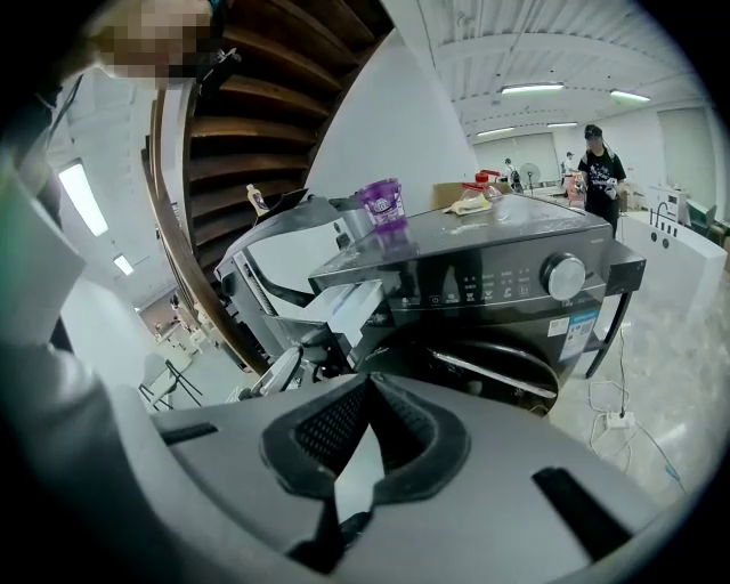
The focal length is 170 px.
Would you say the spot at (315, 147) is behind the machine located at (503, 284), depth-wise, from the camera's view? (yes/no)
Answer:
Yes
What's the range from the camera to the purple cup located at (382, 203)? Use a full sentence.
Answer:
The z-distance from the camera to the purple cup located at (382, 203) is 59.1 centimetres.
Which is closest to the camera between the spot at (326, 209) and the spot at (493, 292)? Use a full sentence.
Answer:
In the depth comparison of the spot at (326, 209) and the spot at (493, 292), the closer one is the spot at (493, 292).
Tell me which of the spot at (313, 275) and the spot at (509, 386) is more distant from the lens. Use a full sentence.
Answer:
Of the spot at (313, 275) and the spot at (509, 386), the one farther from the camera is the spot at (313, 275).
Where along the depth axis is the spot at (386, 355), counting from the camera? Use a full sentence.
Answer:
In camera coordinates, the spot at (386, 355) has a depth of 35.2 centimetres.
Judging from the image, how far is the purple cup located at (382, 203) from the machine located at (503, 284)? Use a full sentence.
Answer:
Taking depth into account, the purple cup located at (382, 203) and the machine located at (503, 284) are 50.8 centimetres apart.
How far into the scene is the spot at (347, 269), counting from the camera? Use a full sentence.
Answer:
The spot at (347, 269) appears at a camera distance of 33.2 centimetres.
